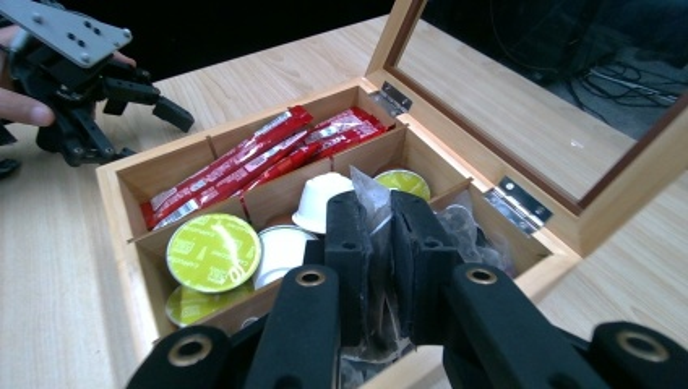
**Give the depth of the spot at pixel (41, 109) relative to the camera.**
roughly 27.1 centimetres

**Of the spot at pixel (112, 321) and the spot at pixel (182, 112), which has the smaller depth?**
the spot at pixel (112, 321)

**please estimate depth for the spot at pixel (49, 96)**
roughly 28.7 centimetres

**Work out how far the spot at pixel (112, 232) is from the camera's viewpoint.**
roughly 21.3 centimetres

